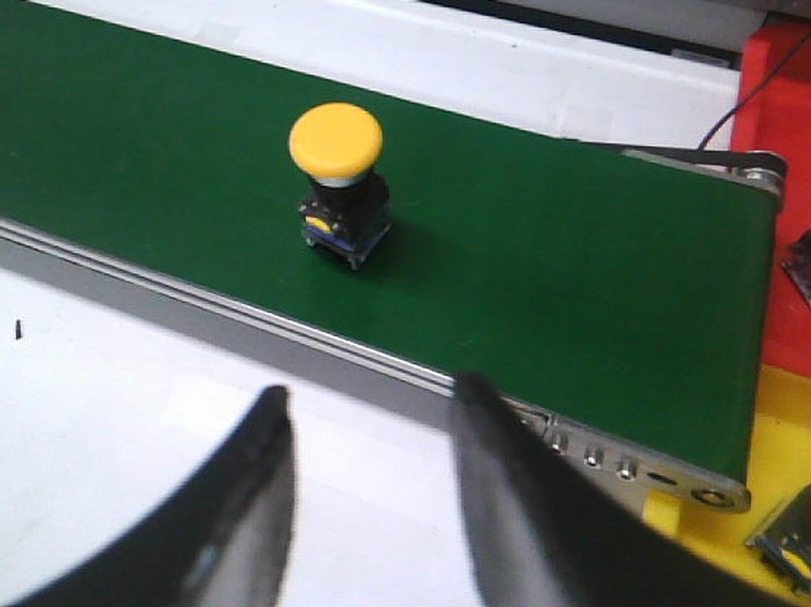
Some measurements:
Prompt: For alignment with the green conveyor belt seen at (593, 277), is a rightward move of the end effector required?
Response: Yes.

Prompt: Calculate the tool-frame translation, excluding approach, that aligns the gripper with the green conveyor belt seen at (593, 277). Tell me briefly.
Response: Go 4.0 inches right and 2.5 inches down.

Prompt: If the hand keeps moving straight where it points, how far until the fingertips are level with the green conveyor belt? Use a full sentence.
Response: The remaining forward travel before the fingers are even with the green conveyor belt is 8.3 inches.

